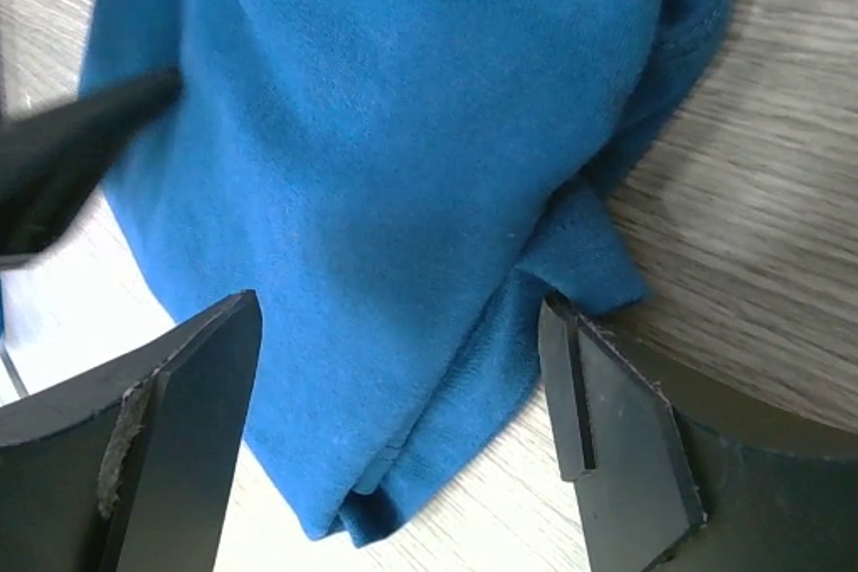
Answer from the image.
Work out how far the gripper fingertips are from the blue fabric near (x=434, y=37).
6.0 centimetres
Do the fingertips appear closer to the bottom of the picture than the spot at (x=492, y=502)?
no
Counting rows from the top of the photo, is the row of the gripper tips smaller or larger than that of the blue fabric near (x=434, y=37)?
larger
